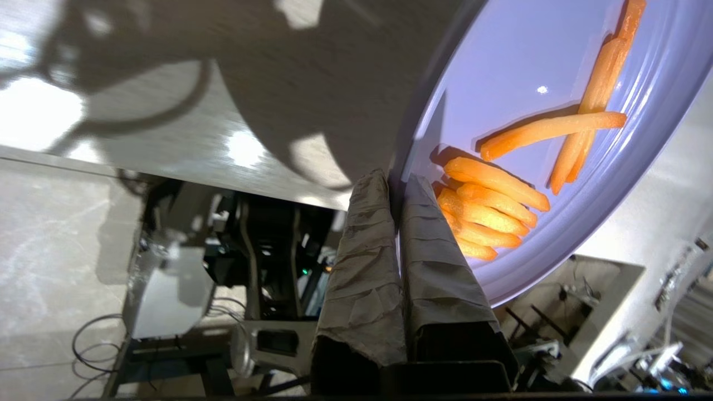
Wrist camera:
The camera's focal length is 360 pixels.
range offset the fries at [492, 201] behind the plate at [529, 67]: 2.7 cm.
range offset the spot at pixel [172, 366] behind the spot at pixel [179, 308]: 24.6 cm.
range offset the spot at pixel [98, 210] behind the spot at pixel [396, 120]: 68.7 cm.
